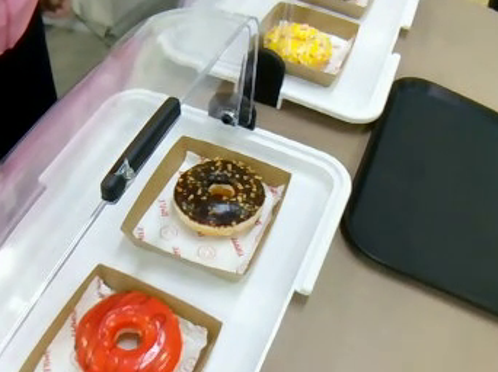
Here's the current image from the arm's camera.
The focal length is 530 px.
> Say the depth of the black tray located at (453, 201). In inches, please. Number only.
23
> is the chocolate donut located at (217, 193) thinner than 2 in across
No
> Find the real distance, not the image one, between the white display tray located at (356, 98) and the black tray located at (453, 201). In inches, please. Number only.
8
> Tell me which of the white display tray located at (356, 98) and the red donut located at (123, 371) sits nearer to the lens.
red donut
